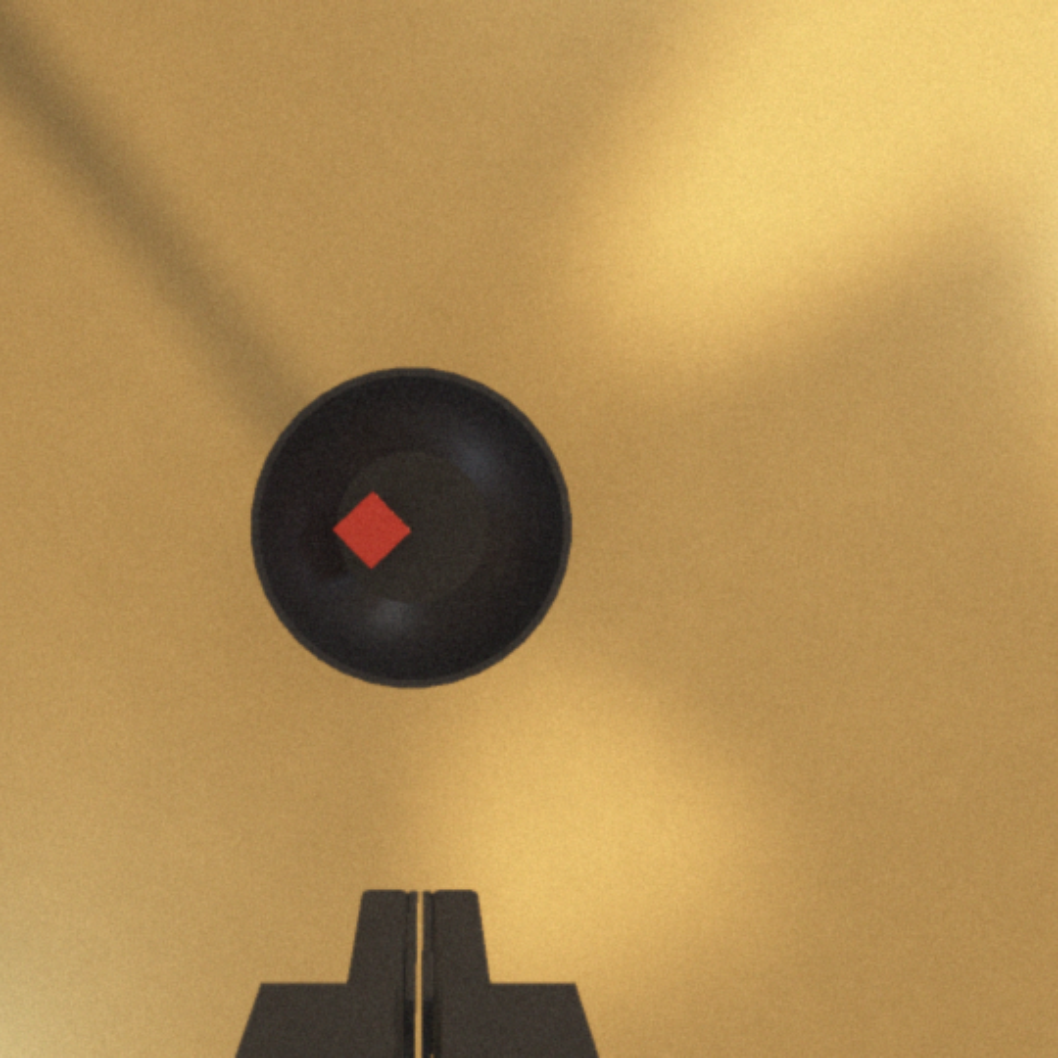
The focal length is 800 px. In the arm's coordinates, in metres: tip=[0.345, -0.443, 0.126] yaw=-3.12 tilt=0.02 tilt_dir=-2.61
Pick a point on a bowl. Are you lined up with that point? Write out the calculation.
Bowl: pixel (455, 514)
Going straight down, the gripper lands at: (416, 708)
Offset right in the image ~ 0.014 m
Offset up in the image ~ 0.077 m
Image right, in the arm's axes = (cos(yaw), sin(yaw)) = (cos(-3.12), sin(-3.12)) = (-1.000, -0.022)
Image up, in the arm's axes = (-sin(yaw), cos(yaw)) = (0.022, -1.000)
Move = offset right * image right + offset up * image up = 0.014 * (-1.000, -0.022) + 0.077 * (0.022, -1.000) = (-0.012, -0.077) m
Goal = tip + move = (0.345, -0.443) + (-0.012, -0.077) = (0.333, -0.520) m
Length of the move = sqrt((-0.012)**2 + (-0.077)**2) = 0.078 m
Lined up (within 0.02 m)? 0.078 >= 0.02, so no
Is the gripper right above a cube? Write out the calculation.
Cube: pixel (371, 529)
Going straight down, the gripper lands at: (416, 708)
Offset right in the image ~ -0.017 m
Offset up in the image ~ 0.070 m
Image right, in the arm's axes = (cos(yaw), sin(yaw)) = (cos(-3.12), sin(-3.12)) = (-1.000, -0.022)
Image up, in the arm's axes = (-sin(yaw), cos(yaw)) = (0.022, -1.000)
Move = offset right * image right + offset up * image up = -0.017 * (-1.000, -0.022) + 0.070 * (0.022, -1.000) = (0.019, -0.070) m
Goal = tip + move = (0.345, -0.443) + (0.019, -0.070) = (0.364, -0.513) m
Length of the move = sqrt(0.019**2 + (-0.070)**2) = 0.073 m
Lined up (within 0.02 m)? 0.073 >= 0.02, so no
